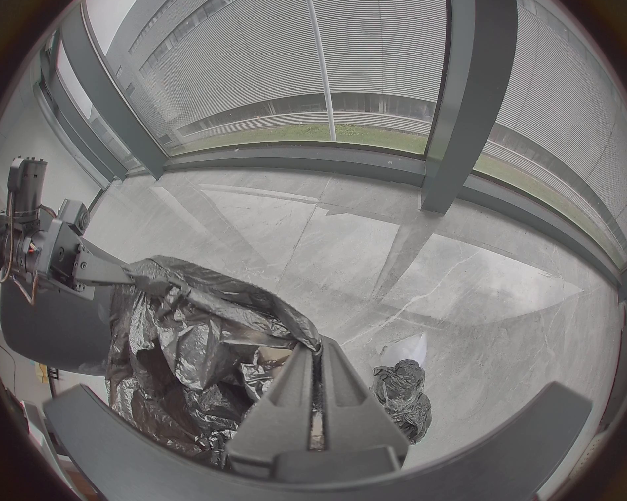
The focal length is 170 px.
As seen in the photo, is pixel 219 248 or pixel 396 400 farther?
pixel 219 248

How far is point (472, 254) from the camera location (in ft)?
0.956

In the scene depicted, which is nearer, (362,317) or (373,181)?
(362,317)

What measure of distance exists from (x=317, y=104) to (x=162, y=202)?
81.8cm

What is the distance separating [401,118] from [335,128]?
7.40 inches

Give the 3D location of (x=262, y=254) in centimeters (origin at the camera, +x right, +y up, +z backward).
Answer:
(-12.2, -1.0, -40.1)

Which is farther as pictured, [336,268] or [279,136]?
[279,136]

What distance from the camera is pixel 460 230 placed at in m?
0.321

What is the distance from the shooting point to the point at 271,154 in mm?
530

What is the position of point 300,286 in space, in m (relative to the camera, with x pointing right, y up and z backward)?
(-0.026, -0.074, -0.346)

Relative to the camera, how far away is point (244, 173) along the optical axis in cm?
58.6

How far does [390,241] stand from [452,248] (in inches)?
5.59

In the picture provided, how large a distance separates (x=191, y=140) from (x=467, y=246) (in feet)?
3.791

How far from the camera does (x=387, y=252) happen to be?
13.38 inches

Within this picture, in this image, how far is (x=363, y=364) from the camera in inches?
10.17

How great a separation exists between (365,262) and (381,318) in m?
0.116

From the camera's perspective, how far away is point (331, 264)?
35.6 cm

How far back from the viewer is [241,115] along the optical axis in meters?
0.475

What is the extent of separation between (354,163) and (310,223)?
21.0cm

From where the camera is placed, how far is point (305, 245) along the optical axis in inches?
15.31

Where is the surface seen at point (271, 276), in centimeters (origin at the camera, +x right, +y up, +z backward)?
(-9.2, -5.8, -37.0)

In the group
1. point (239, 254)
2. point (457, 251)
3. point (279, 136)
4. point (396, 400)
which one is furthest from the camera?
point (279, 136)

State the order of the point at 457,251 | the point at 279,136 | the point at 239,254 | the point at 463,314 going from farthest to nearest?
the point at 279,136 → the point at 239,254 → the point at 457,251 → the point at 463,314
